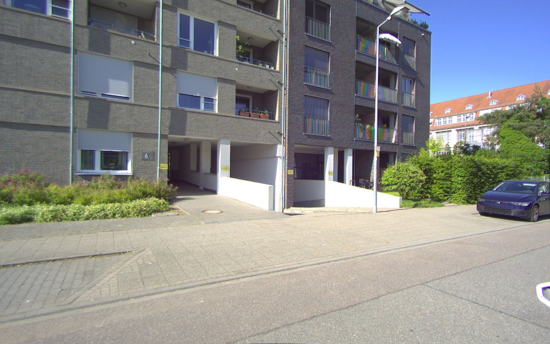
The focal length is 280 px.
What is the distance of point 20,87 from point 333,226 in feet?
40.9

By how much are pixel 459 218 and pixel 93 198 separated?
12.6 meters

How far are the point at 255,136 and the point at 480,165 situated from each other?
1289cm

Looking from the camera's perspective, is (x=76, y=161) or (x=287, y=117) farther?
(x=287, y=117)

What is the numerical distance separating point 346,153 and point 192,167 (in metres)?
11.1

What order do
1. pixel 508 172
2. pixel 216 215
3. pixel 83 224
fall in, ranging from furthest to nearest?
pixel 508 172
pixel 216 215
pixel 83 224

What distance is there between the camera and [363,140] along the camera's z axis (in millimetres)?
19915

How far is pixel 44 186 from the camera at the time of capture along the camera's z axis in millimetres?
8757

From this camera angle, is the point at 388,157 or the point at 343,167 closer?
the point at 343,167

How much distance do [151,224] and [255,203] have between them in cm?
466

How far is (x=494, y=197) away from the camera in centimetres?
1076

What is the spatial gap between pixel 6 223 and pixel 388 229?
9.74 metres

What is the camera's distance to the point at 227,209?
9970mm

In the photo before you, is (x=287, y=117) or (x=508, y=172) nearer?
(x=287, y=117)

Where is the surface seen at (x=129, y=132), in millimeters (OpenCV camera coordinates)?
(-6679, -1806, 12720)

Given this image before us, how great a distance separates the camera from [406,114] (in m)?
22.6

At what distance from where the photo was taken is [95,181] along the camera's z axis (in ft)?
36.1

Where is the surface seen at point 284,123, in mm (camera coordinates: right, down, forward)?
(411, -2935, 16883)

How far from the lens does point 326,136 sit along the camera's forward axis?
18.1 meters

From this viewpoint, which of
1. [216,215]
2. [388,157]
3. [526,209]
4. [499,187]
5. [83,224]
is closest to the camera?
[83,224]

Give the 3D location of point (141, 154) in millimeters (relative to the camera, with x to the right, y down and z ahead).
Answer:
(-6183, -850, 12886)

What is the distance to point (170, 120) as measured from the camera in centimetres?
1346

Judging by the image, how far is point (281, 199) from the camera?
16.8 meters
